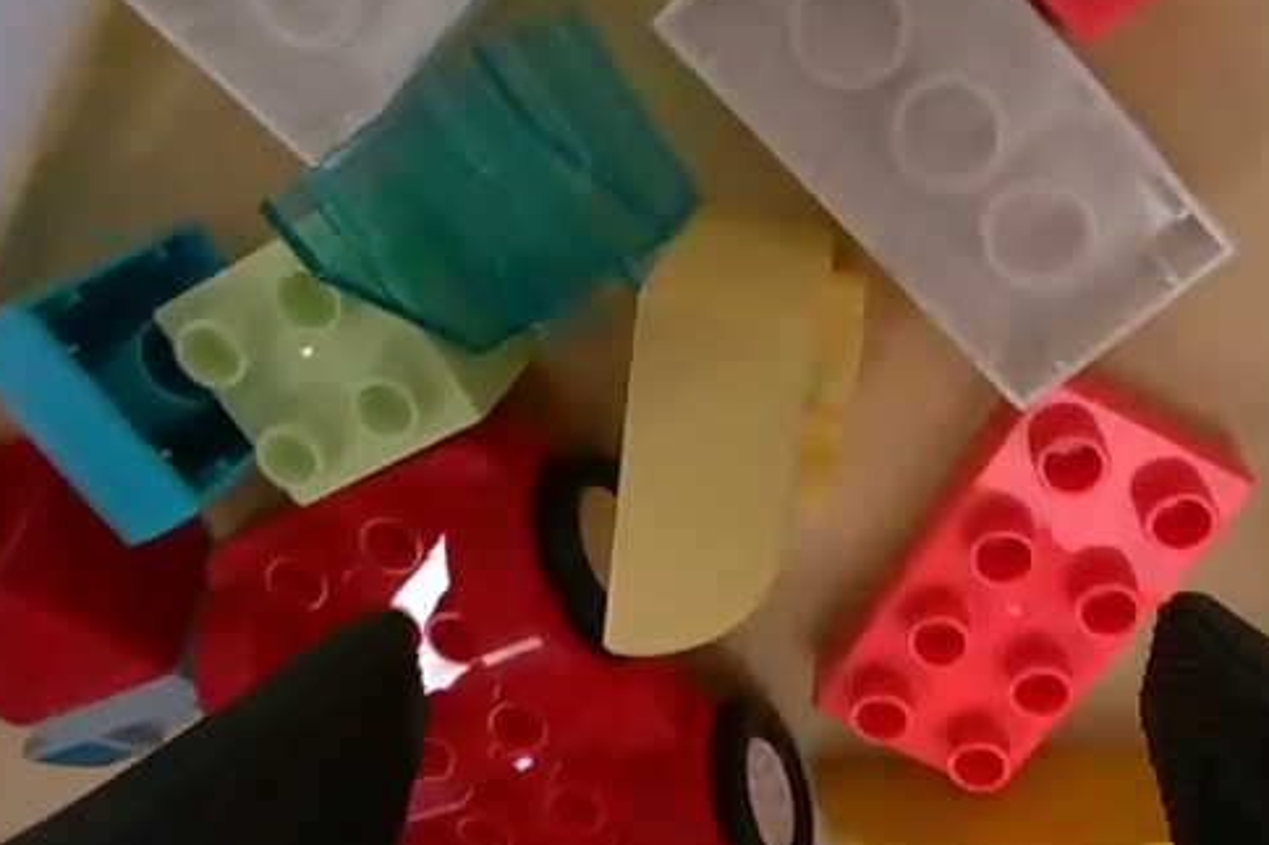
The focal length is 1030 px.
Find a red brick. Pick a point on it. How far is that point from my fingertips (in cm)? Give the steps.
Where the fingertips would meet: pixel (786, 657), depth ≈ 9.5 cm
Red brick: pixel (1034, 579), depth ≈ 13.9 cm
Ahead = object depth − fingertip depth = 13.9 − 9.5 = 4.4 cm
Right of the fingertips ≈ 3.4 cm
Down from the fingertips ≈ 0.5 cm
Distance = √(ahead² + right² + down²) = √(4.4² + 3.4² + 0.5²) = 5.6 cm
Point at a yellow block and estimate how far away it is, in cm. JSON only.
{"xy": [1008, 833], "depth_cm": 15.0}
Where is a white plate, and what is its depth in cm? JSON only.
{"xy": [945, 124], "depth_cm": 11.7}
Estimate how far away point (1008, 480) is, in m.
0.136
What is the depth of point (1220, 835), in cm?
8.0
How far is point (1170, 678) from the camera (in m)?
0.084
